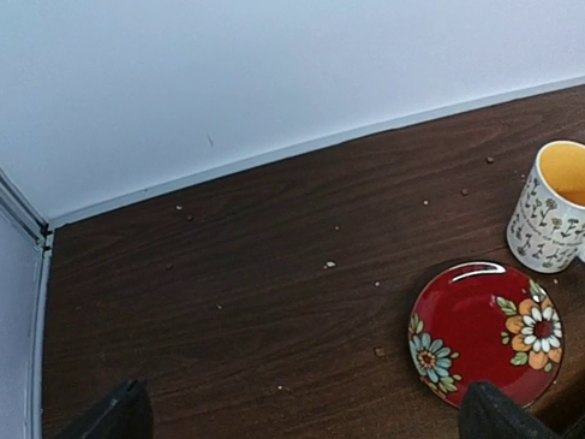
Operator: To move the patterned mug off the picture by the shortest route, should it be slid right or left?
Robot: right
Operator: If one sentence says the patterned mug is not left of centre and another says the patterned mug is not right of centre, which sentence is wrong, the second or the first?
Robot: the second
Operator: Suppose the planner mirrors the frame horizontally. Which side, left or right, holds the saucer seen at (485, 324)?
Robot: left
